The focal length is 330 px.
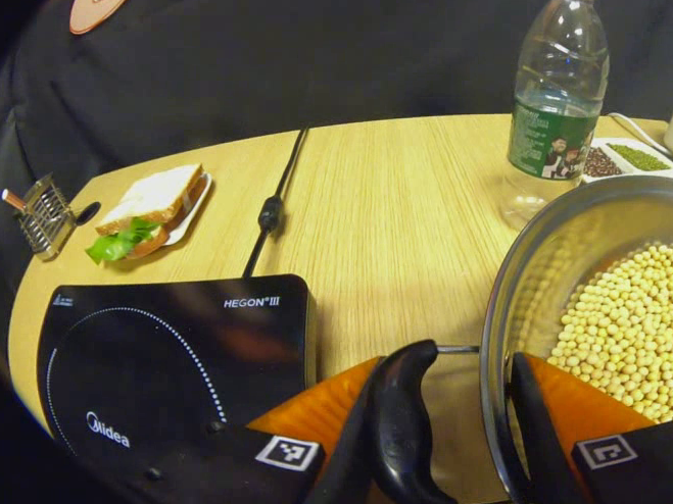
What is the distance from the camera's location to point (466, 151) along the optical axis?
33.1 centimetres

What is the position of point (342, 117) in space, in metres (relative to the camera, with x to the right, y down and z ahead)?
(-0.002, -0.232, 0.463)

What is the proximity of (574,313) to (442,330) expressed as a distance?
85 mm

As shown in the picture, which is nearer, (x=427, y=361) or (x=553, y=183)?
(x=427, y=361)

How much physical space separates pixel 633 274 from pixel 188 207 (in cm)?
41.6

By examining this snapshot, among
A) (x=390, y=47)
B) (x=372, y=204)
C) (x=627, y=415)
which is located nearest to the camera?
(x=627, y=415)

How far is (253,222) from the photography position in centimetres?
30.6

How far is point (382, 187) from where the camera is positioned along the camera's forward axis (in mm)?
308

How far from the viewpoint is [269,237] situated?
0.288 metres

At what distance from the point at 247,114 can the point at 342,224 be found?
328 mm

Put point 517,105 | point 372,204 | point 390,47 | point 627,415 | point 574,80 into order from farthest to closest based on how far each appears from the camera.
point 390,47
point 372,204
point 517,105
point 574,80
point 627,415

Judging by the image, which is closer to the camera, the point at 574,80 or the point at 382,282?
the point at 574,80

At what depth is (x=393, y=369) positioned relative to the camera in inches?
4.94

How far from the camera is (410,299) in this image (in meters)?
0.209

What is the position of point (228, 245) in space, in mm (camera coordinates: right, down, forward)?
(-102, -5, 289)

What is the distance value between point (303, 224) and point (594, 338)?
24.8cm

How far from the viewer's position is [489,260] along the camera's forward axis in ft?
0.707

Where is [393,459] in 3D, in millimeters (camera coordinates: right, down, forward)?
(11, 76, 83)

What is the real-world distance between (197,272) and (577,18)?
0.354 m

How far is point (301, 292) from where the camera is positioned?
0.579 feet

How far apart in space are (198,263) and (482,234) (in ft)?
0.818

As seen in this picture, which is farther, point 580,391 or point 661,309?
point 661,309

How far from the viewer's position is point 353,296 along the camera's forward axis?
22.2cm
